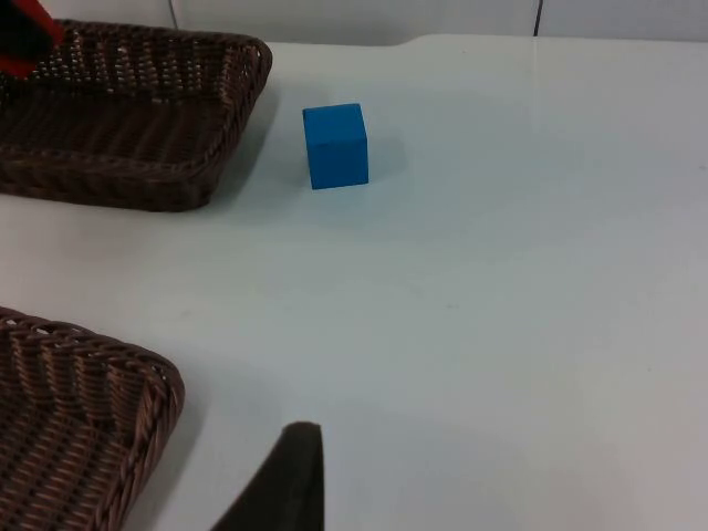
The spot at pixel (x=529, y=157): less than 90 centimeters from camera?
Yes.
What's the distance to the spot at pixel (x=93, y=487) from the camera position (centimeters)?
About 40.0 centimeters.
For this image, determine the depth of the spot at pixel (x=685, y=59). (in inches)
About 27.0 inches.
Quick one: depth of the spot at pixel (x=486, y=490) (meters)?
About 0.402 meters.
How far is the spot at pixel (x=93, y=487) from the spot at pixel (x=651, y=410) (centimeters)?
About 34.5 centimeters.
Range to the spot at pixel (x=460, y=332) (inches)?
About 18.8 inches.
